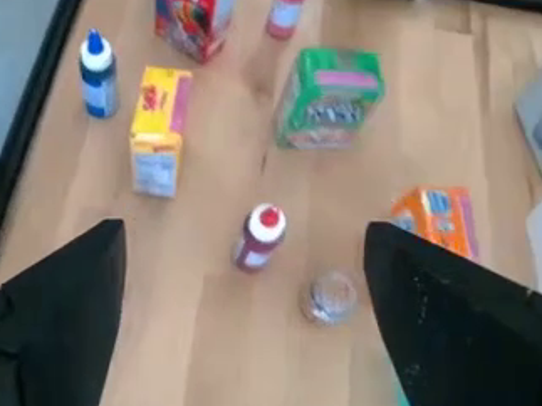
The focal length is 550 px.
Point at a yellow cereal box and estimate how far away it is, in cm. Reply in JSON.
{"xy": [156, 136], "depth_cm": 43.0}
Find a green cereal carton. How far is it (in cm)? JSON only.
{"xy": [331, 96], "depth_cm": 48.5}
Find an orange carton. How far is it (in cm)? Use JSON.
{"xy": [432, 212], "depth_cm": 41.8}
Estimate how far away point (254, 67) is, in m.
0.62
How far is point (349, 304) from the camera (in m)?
0.45
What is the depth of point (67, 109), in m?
0.57
